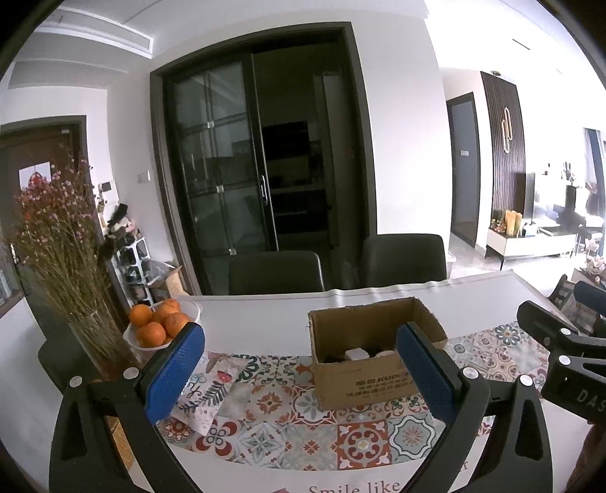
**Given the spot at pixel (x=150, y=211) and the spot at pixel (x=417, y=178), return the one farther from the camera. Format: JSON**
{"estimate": "spot at pixel (x=150, y=211)"}

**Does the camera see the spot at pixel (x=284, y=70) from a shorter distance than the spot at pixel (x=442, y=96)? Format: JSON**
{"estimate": false}

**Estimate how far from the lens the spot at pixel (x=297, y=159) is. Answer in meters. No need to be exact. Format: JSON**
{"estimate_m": 2.0}

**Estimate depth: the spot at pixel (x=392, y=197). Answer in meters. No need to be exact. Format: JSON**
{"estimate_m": 1.4}

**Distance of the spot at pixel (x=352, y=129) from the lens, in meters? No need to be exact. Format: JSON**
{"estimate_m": 1.5}

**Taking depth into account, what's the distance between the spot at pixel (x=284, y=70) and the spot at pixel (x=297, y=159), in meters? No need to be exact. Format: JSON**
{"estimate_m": 0.8}

